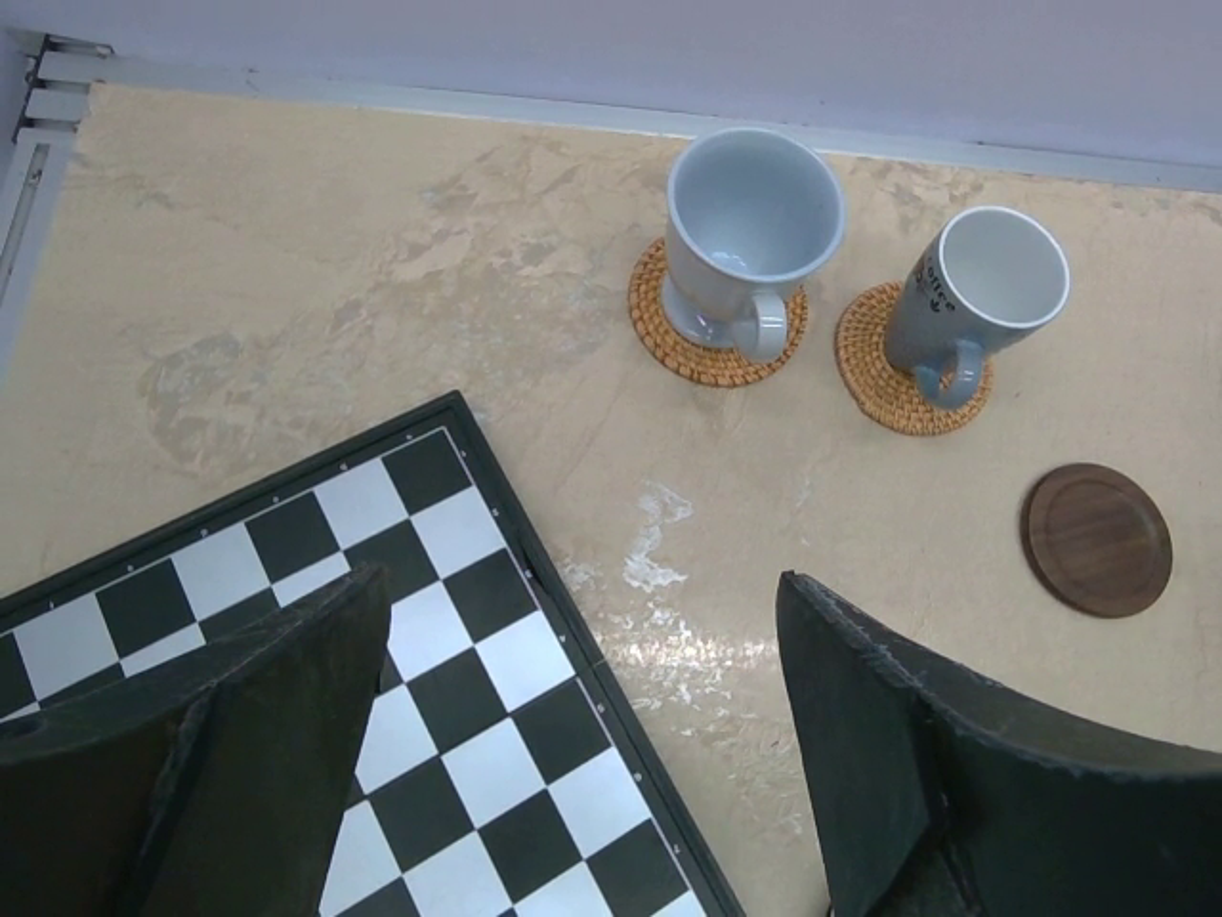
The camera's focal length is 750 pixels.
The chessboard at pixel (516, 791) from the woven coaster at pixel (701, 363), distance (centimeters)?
Best guess: 24.5 centimeters.
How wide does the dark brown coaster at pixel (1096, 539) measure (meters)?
Maybe 0.089 meters.
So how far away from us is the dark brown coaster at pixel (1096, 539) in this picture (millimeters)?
Around 422 millimeters.
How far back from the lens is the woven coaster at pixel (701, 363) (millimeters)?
About 429 millimeters.
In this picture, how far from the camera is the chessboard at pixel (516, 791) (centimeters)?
It's about 33.6 centimeters away.
